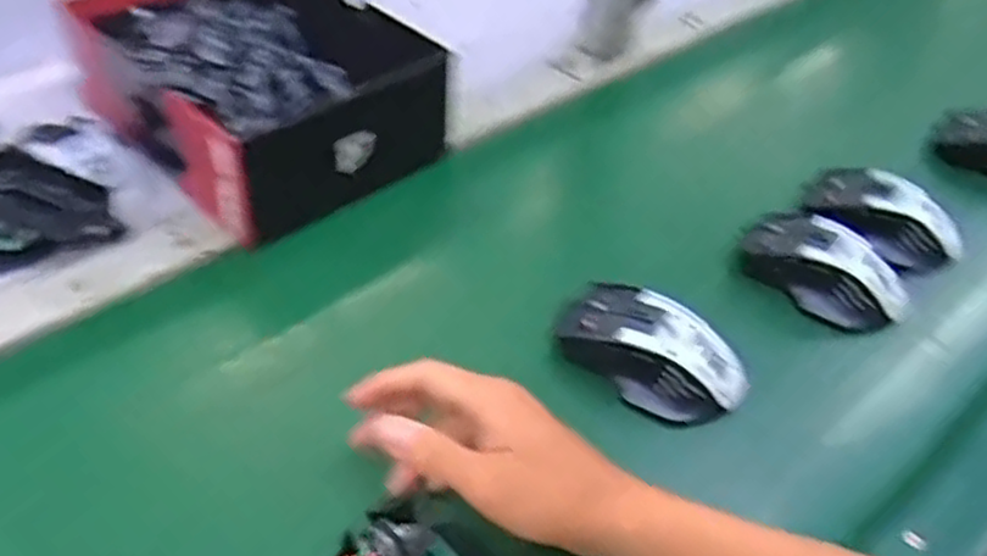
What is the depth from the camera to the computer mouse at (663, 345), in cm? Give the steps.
Edges: (577, 296), (732, 411)
Physical span across the view: about 11.7 cm
Span in pixels = sqrt((732 - 577)^2 + (411 - 296)^2) = 193 px
Focal length: about 870 px
Depth = focal length * physical span / span in pixels = 870 * 11.7 / 193 = 52.7 cm
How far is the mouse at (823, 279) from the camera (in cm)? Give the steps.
Edges: (753, 224), (900, 320)
Physical span across the view: about 12.1 cm
Span in pixels = sqrt((900 - 753)^2 + (320 - 224)^2) = 176 px
Depth = focal length * physical span / span in pixels = 870 * 12.1 / 176 = 59.8 cm
